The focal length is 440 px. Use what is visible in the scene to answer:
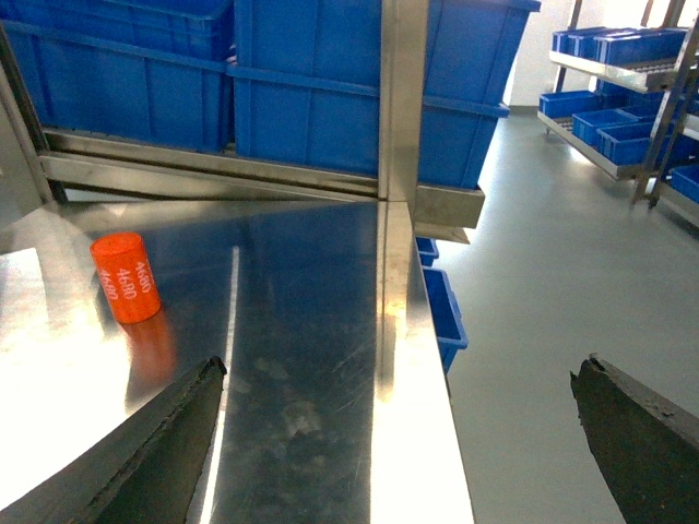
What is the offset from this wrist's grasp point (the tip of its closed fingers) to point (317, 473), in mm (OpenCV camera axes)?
(-37, 119, 205)

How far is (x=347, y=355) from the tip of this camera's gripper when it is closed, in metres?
0.32

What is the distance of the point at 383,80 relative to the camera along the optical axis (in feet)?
2.11

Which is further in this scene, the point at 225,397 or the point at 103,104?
the point at 103,104

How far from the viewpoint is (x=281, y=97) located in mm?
739

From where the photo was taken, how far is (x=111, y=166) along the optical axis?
73.0 centimetres

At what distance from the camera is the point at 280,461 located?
31.4cm

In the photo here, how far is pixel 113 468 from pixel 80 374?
386 mm

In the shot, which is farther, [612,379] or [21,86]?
[21,86]

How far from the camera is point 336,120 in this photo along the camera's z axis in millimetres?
755

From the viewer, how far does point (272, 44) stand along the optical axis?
2.300 ft

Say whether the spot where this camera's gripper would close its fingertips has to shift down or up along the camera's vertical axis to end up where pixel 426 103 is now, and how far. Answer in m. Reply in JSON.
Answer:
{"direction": "up", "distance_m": 0.306}

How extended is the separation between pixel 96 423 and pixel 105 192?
1.785ft

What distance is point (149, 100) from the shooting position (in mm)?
799

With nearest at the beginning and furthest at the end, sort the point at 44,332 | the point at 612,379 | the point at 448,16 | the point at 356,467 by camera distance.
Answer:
the point at 612,379, the point at 356,467, the point at 44,332, the point at 448,16

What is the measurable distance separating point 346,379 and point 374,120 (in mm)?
510

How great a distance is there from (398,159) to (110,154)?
49.9 cm

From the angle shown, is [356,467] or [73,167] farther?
[73,167]

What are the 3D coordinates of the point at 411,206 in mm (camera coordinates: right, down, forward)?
(92, -110, 743)

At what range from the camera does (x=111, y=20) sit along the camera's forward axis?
737mm

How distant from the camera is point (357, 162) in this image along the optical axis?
31.18 inches

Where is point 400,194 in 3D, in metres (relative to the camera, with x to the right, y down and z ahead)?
(0.073, -0.129, 0.733)

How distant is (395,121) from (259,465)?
531 millimetres

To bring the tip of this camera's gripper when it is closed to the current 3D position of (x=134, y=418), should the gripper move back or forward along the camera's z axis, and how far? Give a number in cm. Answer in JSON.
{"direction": "back", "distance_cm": 2.1}

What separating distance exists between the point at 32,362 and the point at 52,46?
0.64 metres

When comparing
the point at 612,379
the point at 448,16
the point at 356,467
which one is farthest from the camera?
the point at 448,16

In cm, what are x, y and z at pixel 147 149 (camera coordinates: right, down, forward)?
(-36.3, -21.5, 76.0)
